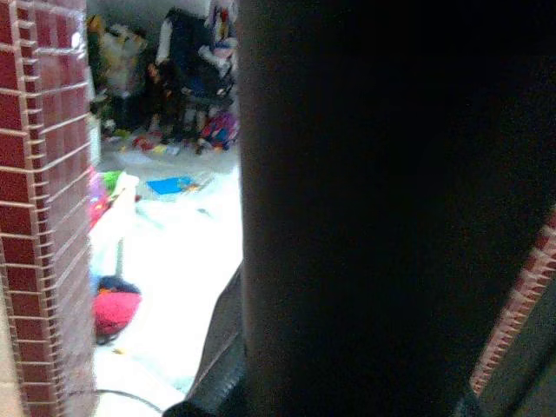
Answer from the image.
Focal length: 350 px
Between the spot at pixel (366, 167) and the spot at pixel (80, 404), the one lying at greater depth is the spot at pixel (80, 404).
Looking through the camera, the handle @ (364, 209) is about 2.8 inches away.
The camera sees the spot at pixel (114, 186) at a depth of 41.6 inches.
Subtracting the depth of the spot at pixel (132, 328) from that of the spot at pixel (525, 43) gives -41.0 inches.
